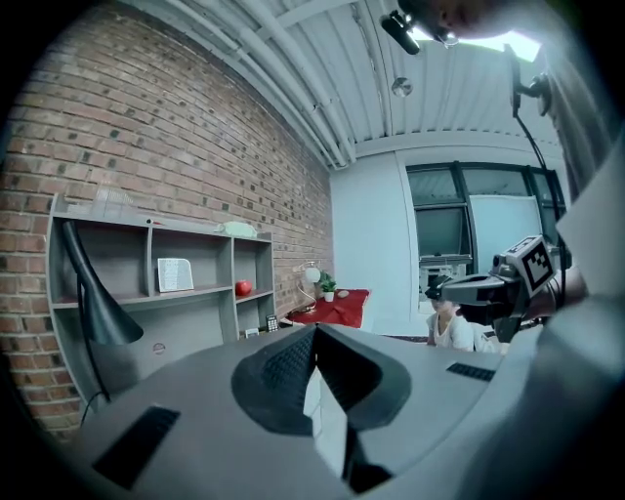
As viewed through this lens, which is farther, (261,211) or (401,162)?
(401,162)

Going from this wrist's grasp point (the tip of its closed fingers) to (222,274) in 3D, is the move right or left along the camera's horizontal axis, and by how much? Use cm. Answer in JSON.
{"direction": "left", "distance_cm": 40.9}

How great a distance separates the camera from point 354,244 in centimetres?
201.4

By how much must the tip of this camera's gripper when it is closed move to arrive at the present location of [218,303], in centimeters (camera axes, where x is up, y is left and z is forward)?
(-19.1, 45.4, 50.0)

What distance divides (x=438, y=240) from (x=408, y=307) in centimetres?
115.2

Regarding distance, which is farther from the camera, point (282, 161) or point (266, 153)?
point (282, 161)

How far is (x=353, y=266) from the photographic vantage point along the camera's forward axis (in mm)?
2008

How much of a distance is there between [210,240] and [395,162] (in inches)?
93.24

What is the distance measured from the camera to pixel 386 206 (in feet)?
6.00

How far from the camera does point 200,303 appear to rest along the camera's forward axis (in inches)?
21.04

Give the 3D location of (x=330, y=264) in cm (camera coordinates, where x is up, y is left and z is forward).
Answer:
(-17.2, -25.0, 201.4)

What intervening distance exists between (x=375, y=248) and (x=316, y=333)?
6.476 feet

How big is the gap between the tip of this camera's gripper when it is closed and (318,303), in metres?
1.38

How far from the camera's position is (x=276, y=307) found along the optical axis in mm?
1006

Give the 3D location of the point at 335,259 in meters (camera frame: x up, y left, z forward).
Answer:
(-0.110, -0.335, 2.124)

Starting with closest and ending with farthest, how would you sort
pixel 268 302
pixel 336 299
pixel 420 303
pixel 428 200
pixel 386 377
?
1. pixel 386 377
2. pixel 268 302
3. pixel 336 299
4. pixel 420 303
5. pixel 428 200

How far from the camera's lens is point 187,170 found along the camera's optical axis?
1.592ft

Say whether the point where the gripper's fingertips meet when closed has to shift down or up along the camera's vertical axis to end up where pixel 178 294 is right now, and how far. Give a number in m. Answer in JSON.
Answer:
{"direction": "down", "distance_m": 0.083}

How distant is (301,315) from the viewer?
3.430ft

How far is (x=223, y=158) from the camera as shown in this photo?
0.65 meters

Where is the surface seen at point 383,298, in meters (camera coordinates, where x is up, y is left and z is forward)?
(-0.622, -0.944, 1.808)

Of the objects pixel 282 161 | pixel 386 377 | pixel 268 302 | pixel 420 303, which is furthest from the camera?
pixel 420 303

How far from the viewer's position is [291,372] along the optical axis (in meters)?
0.07

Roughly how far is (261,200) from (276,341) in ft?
3.21

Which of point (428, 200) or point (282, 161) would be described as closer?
point (282, 161)

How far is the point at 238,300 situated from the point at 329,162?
2.34m

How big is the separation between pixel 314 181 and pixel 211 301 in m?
1.62
